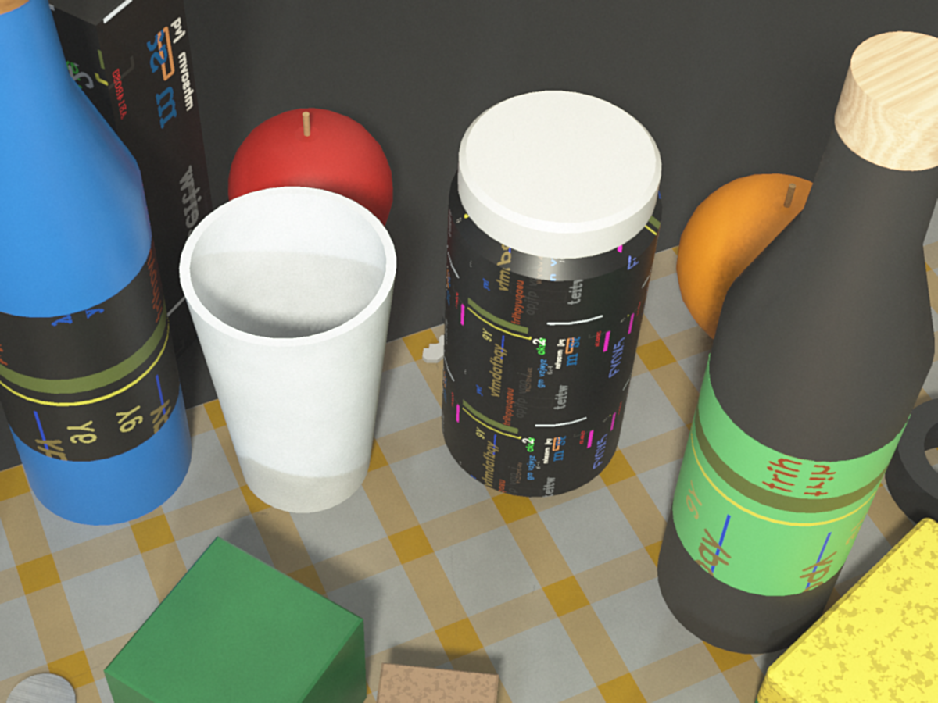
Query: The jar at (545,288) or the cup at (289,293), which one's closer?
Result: the jar
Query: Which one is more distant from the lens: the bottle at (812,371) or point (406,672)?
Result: point (406,672)
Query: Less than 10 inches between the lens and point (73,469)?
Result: no
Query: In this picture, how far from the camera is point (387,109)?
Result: 26.7 inches
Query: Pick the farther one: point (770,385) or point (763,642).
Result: point (763,642)
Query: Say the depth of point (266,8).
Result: 28.3 inches
